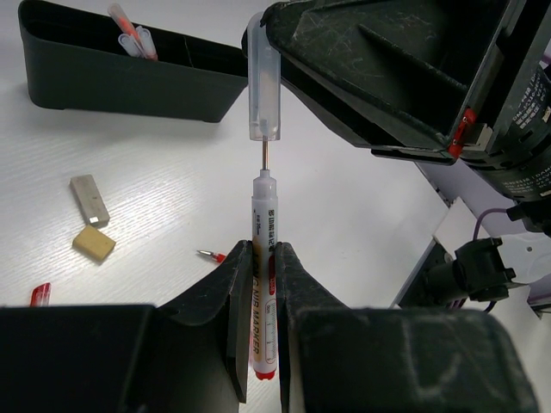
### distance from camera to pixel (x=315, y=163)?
22.4 inches.

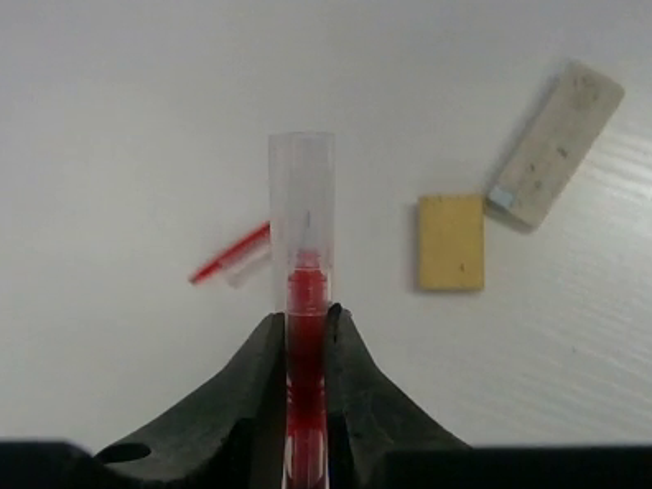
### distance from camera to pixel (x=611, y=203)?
8.5 inches.

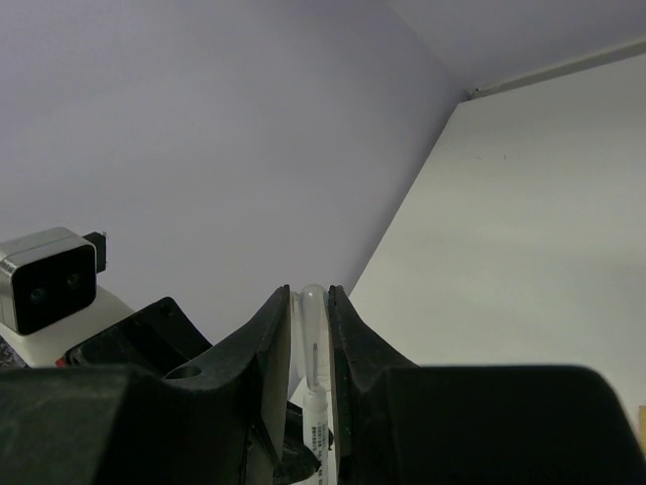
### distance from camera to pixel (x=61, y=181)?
20.3 inches.

